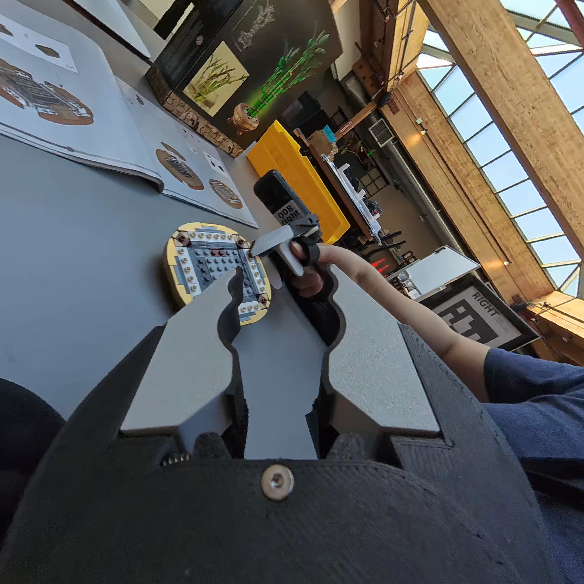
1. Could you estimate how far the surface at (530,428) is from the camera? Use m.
0.270 m
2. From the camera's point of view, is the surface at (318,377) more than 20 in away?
no
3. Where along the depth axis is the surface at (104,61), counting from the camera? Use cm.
27.8 cm
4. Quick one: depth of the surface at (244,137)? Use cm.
51.8 cm
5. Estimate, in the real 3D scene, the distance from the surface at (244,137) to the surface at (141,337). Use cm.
47.4 cm
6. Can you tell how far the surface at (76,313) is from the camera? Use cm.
14.6 cm
